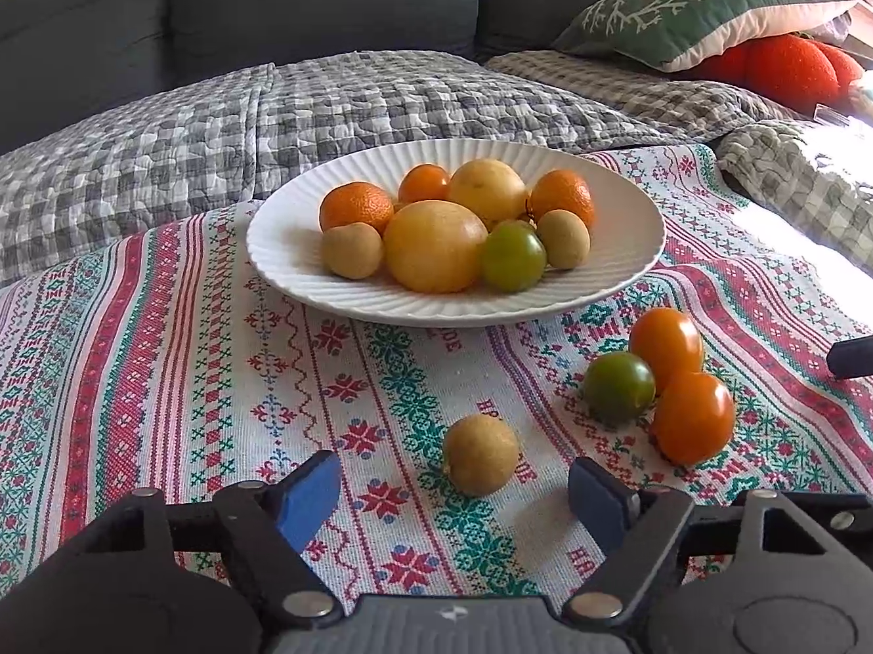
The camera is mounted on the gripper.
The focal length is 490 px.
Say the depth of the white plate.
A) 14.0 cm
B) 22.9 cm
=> B)
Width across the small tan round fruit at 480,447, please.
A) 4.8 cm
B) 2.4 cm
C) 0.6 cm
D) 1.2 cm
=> B)
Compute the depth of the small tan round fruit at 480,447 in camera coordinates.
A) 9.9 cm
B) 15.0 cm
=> B)
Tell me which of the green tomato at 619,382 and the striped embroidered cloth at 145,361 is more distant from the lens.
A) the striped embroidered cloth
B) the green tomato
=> A)
